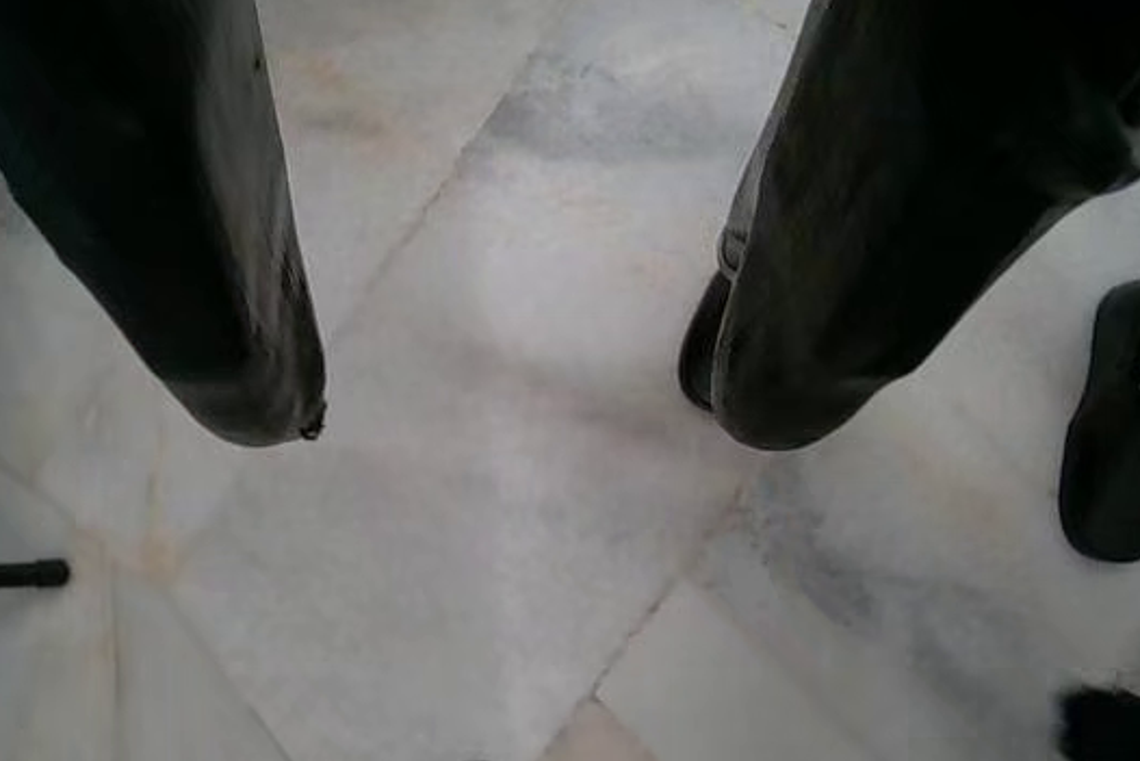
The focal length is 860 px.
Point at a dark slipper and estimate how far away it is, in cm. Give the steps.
Location: (1123, 419)
Endpoints: (1121, 285), (1121, 562)
Size in pixels = 562 - 285 = 277 px
Physical size ≈ 18.4 cm
Depth = focal length · physical size / size in pixels = 860 · 18.4 / 277 = 57.1 cm
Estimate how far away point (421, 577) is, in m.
0.637
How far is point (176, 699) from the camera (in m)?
0.673
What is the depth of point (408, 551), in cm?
64.0
